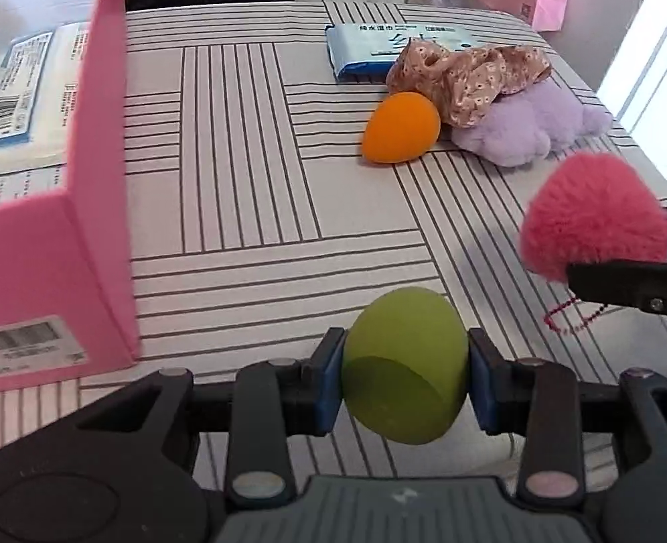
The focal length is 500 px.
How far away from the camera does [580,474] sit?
0.201ft

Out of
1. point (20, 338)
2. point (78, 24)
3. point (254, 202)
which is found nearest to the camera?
point (20, 338)

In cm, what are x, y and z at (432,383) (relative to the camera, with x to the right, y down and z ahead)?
(2.4, 2.7, 11.9)

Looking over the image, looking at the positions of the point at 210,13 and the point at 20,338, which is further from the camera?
the point at 210,13

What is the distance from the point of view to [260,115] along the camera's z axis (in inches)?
12.25

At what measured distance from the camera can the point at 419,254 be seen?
261 mm

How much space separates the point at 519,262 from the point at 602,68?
2.369ft

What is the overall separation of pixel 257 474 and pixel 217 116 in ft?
0.906

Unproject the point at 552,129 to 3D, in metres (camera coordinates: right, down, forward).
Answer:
(0.141, -0.091, 0.294)

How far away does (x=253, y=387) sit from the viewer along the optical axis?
0.100m

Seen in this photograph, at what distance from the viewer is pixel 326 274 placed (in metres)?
0.248

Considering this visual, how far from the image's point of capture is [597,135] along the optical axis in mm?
311

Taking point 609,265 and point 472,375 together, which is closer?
point 472,375

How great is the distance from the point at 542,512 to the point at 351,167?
0.836ft

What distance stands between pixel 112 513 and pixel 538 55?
1.091ft

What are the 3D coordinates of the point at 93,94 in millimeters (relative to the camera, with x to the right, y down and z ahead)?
(-94, -64, 168)

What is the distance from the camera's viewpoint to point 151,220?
253 millimetres

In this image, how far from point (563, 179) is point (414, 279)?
96 mm

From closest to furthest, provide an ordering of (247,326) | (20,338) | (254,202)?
1. (20,338)
2. (247,326)
3. (254,202)

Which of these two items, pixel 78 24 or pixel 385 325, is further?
pixel 78 24

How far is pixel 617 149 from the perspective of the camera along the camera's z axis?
346 millimetres

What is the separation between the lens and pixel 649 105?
2.716 feet

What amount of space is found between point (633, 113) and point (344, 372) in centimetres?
98.7
